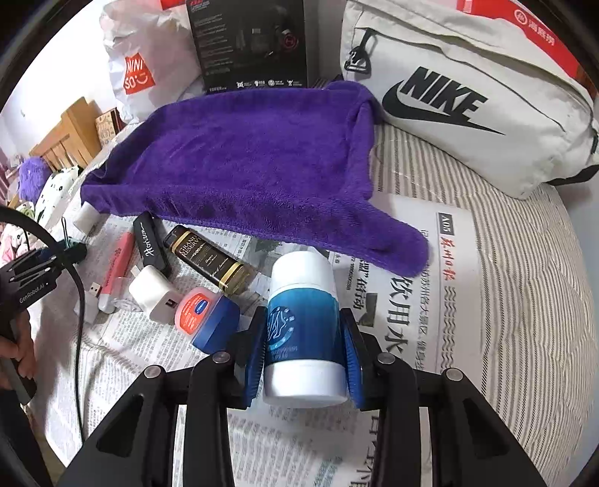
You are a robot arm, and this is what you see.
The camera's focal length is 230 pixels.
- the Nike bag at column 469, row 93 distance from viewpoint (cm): 15
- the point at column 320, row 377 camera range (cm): 8
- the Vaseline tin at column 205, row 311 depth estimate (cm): 12
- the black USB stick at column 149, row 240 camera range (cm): 16
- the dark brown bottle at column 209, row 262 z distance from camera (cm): 15
